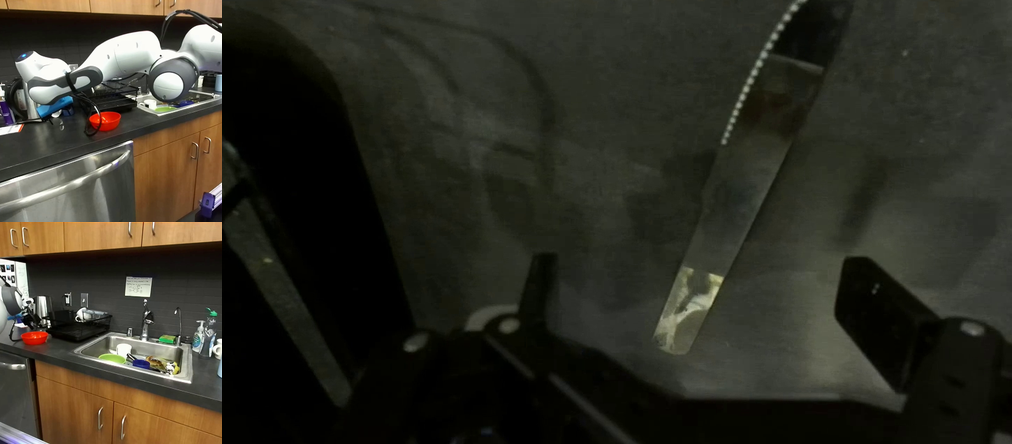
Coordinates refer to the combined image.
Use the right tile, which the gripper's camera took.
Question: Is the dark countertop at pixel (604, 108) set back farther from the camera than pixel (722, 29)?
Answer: Yes.

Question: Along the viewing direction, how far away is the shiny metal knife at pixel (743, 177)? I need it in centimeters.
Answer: 15.7 centimeters.

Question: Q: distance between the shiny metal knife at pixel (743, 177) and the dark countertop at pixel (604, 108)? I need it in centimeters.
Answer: 4.7 centimeters.

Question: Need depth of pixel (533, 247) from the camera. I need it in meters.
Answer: 0.206 meters.

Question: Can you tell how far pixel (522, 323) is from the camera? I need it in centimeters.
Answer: 11.5 centimeters.

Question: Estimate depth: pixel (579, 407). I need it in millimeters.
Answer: 84 millimeters.

